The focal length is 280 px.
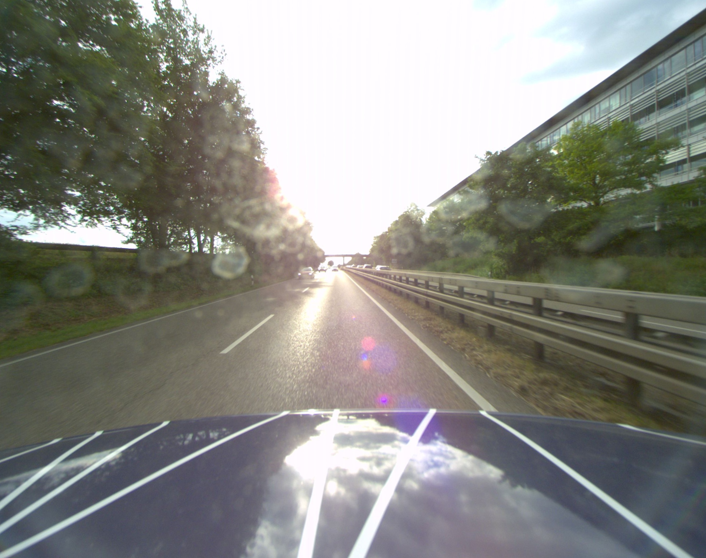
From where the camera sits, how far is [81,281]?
1173 cm

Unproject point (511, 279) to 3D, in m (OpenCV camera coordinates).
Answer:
(13.94, 0.01, 26.05)

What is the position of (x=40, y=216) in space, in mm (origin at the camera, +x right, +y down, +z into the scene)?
(-12388, -2480, 10429)

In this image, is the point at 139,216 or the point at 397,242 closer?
the point at 139,216

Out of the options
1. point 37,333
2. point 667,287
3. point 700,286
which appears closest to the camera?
point 37,333

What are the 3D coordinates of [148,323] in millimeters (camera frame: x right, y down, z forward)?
(-6595, 1408, 8798)

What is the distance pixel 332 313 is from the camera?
9.60 meters

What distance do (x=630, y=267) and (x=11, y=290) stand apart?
28.6 meters

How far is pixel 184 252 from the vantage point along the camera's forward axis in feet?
62.9

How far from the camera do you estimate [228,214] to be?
20.6 metres

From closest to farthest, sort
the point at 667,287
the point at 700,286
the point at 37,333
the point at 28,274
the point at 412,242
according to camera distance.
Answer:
the point at 37,333 < the point at 28,274 < the point at 700,286 < the point at 667,287 < the point at 412,242

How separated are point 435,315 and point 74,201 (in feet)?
50.9

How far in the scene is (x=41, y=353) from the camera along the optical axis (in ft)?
18.5

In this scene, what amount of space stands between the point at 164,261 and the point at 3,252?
26.1 ft

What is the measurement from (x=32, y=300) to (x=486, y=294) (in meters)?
14.0

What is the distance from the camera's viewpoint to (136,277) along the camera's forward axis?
1568cm

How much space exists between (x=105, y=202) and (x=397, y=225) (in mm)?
60118

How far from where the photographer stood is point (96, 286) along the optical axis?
1208cm

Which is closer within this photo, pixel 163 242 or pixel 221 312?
pixel 221 312

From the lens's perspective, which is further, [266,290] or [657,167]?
[657,167]

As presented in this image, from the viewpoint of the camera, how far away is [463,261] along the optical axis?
1586 inches

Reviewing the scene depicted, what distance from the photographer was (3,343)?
7296 millimetres

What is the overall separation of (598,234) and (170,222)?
35.1 m
